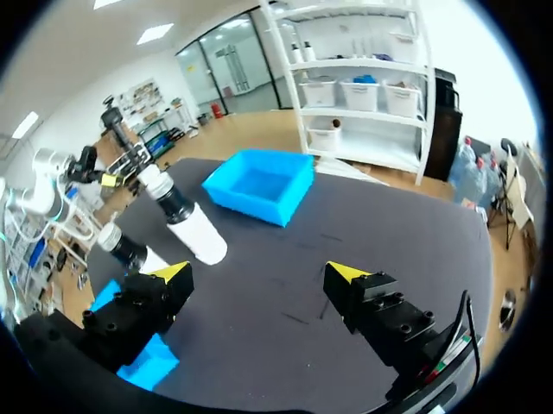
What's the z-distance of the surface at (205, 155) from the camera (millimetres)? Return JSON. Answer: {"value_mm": 2692}
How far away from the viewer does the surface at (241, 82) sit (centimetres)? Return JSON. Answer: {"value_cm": 333.5}
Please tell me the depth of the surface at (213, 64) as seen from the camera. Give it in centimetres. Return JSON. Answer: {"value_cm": 319.4}
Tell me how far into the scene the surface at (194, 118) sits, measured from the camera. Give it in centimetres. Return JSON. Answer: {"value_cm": 432.0}
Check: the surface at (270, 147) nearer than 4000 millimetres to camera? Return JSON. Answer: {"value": true}
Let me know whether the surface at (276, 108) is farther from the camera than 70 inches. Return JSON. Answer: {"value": true}
